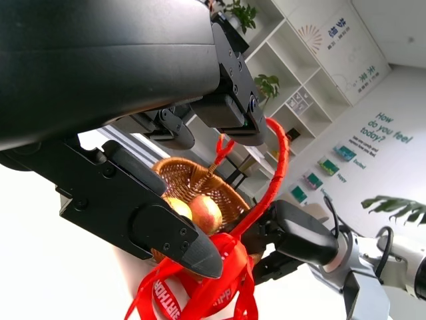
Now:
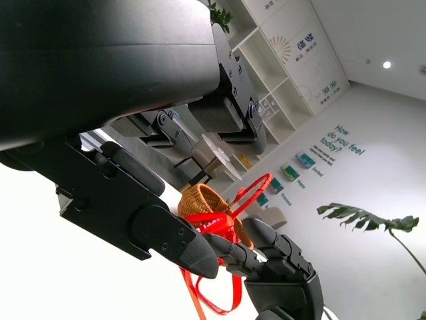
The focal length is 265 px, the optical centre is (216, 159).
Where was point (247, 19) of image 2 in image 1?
[274, 11]
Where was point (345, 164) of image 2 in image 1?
[389, 154]
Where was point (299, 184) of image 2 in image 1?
[340, 178]
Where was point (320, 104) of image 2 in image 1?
[358, 92]
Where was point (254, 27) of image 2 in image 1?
[281, 19]
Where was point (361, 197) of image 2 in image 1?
[412, 188]
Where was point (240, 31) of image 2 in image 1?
[267, 24]
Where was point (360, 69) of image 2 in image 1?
[401, 50]
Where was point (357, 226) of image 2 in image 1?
[409, 219]
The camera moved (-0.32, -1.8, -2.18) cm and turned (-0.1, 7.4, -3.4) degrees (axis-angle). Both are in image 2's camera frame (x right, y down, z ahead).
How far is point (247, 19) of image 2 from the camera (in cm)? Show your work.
Match in image 1: (274, 11)
Lens distortion: small
Corrected for the turn = (274, 11) rotated by (0.1, -7.4, 3.4) degrees = (247, 16)
Shift in y = 16 − 19 = -3 px, too small to triangulate
Depth by eye ≈ 348.5 cm
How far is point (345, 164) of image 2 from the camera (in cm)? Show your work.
Match in image 1: (389, 154)
Lens distortion: small
Corrected for the turn = (389, 154) rotated by (0.1, -7.4, 3.4) degrees = (344, 162)
Shift in y = 162 − 164 = -2 px, too small to triangulate
Depth by eye ≈ 319.1 cm
